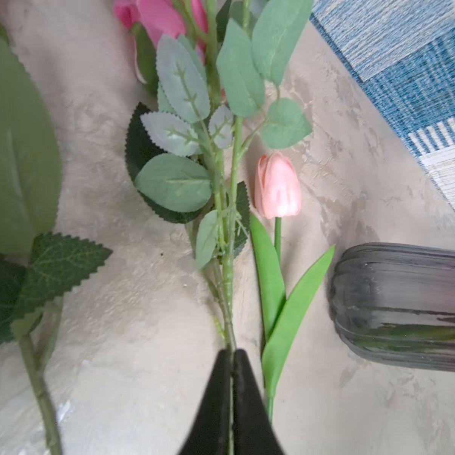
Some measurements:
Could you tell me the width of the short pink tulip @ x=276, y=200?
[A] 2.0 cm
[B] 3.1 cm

[B]

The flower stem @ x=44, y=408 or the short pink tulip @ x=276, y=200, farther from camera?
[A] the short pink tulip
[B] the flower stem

[A]

